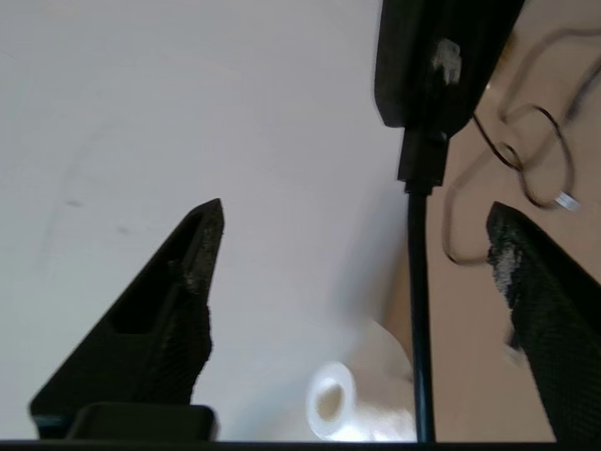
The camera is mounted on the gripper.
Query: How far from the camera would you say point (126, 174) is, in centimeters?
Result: 41.8 centimeters.
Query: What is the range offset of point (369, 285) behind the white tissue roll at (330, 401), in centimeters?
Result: 12.8 centimeters.
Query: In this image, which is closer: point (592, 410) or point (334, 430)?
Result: Point (592, 410).
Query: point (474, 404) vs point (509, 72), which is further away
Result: Point (509, 72).
